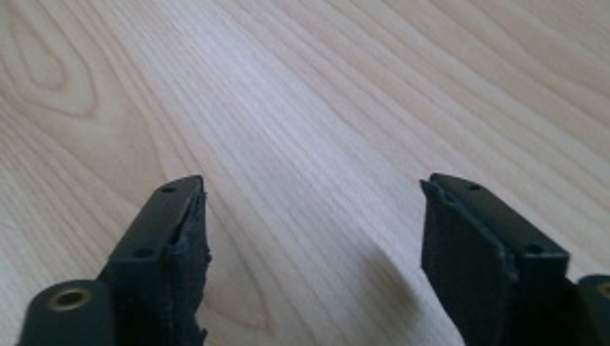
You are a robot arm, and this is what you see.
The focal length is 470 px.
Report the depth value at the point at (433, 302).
It's 11.3 centimeters away.
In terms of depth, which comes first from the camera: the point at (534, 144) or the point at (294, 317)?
The point at (294, 317) sits closer.
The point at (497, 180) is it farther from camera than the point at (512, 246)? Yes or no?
Yes
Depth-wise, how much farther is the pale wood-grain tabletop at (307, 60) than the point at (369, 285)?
The pale wood-grain tabletop at (307, 60) sits 3.0 centimeters further back.
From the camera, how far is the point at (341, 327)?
Looks like 10.8 centimeters.
